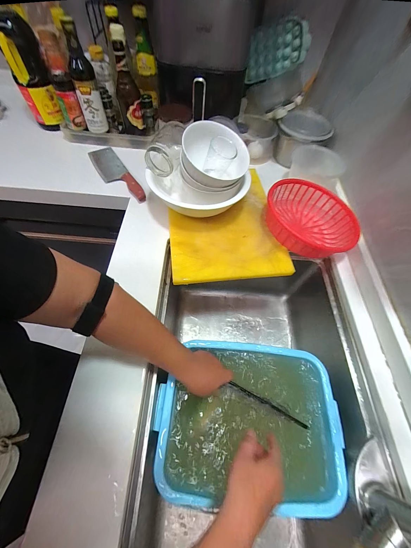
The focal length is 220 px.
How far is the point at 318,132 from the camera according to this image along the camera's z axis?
743mm

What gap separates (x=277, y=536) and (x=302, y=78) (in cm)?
135.9

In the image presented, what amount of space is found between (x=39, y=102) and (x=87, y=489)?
975 millimetres

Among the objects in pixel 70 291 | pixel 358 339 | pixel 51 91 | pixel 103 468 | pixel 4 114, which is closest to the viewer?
pixel 70 291

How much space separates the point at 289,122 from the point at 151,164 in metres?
0.536

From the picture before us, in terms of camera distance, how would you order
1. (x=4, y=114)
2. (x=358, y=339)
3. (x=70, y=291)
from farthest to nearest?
(x=4, y=114)
(x=358, y=339)
(x=70, y=291)

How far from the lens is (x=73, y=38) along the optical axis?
517mm

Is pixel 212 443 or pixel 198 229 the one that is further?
pixel 198 229

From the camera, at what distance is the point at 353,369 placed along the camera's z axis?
45.0 centimetres

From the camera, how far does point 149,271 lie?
22.83 inches

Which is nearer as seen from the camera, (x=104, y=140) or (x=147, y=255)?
(x=147, y=255)

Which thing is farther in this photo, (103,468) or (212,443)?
(212,443)

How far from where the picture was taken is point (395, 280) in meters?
0.437

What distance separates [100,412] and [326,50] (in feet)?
3.906

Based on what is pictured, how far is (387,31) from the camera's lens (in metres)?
0.597

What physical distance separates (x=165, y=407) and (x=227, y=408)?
0.390 ft

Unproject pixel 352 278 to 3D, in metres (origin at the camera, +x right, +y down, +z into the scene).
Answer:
(0.350, 0.010, 0.516)

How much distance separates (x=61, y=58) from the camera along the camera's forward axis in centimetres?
56.7

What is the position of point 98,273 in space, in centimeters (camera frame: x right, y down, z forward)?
(-14.0, -0.1, 28.2)

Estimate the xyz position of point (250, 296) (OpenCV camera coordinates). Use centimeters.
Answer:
(15.1, 7.4, 72.1)

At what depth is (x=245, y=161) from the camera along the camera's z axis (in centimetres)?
50.1

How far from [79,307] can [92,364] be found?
18.3 cm

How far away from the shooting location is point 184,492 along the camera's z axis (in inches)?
13.75
